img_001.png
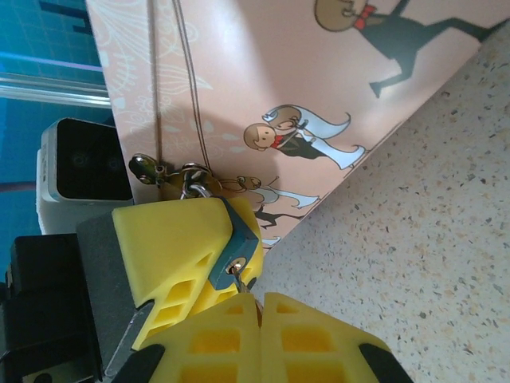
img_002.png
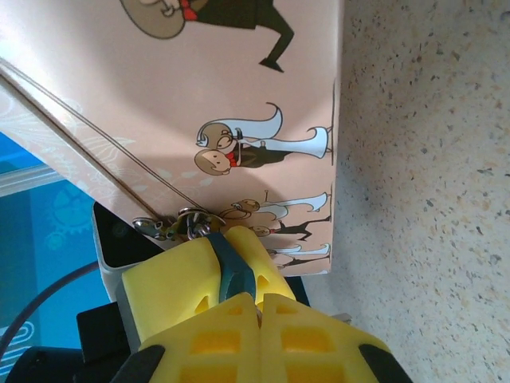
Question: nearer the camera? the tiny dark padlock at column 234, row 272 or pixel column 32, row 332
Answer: The tiny dark padlock at column 234, row 272

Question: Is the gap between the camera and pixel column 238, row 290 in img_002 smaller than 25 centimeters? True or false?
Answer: True

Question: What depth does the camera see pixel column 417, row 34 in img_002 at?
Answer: 12.9 centimeters

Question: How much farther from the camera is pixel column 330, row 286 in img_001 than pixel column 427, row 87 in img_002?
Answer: 10.0 centimeters

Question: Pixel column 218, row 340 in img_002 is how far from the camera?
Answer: 7.1 centimeters

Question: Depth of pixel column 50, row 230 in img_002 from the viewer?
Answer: 77.8 centimeters

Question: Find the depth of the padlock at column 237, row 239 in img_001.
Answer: 10.7 centimeters

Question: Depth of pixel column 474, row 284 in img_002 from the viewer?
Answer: 13.7 centimeters

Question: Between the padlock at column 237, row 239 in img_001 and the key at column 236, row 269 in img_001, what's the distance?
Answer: 1.5 centimeters

